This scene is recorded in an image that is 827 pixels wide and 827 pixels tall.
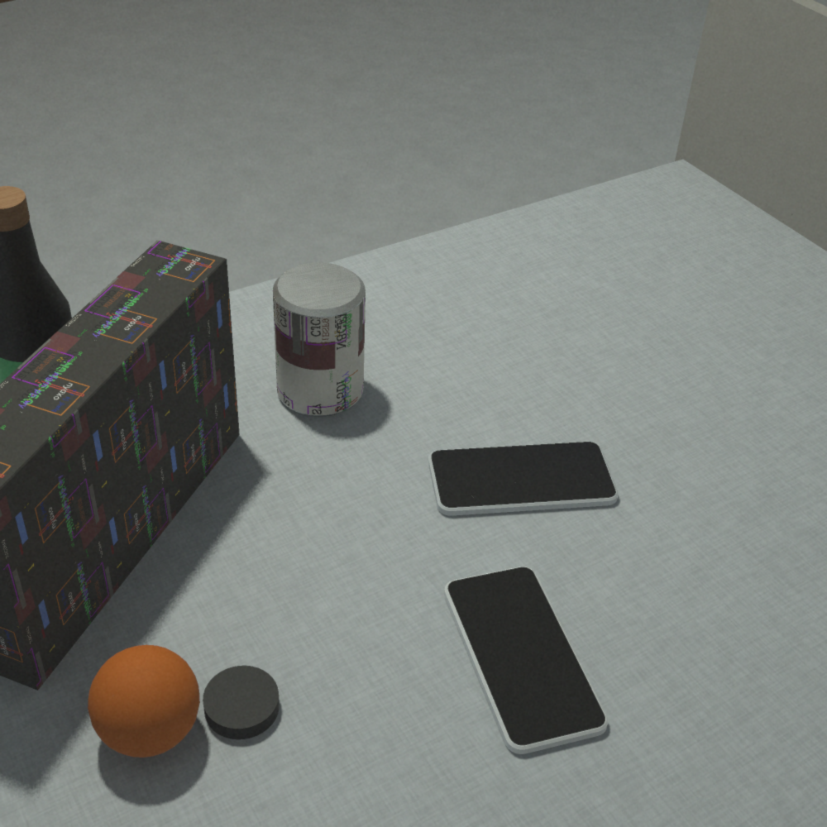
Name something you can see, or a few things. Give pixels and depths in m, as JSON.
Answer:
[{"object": "phone", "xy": [521, 478], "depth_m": 0.900}, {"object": "ball", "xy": [144, 700], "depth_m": 0.668}]

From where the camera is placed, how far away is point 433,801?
69.3 cm

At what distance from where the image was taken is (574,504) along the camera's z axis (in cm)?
88.5

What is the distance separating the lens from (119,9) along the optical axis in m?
3.495

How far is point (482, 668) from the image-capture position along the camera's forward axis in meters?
0.760

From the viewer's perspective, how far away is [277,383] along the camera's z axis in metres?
0.963

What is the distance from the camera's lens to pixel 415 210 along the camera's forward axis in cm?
267.1

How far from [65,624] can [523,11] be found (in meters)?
3.260

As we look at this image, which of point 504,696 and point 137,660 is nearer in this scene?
point 137,660

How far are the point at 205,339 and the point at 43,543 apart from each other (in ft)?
0.661

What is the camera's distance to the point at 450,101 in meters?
3.116

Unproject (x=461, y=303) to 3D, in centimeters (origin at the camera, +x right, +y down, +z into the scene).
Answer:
(4.5, -10.6, 109.2)

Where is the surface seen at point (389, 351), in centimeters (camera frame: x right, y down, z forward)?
(-2.1, -5.6, 103.0)

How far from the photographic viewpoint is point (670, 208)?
1.245m

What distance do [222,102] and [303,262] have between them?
80.5 cm

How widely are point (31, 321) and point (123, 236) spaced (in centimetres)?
180.6

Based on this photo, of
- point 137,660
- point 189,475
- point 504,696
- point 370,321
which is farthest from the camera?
point 370,321

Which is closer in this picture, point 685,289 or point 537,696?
point 537,696
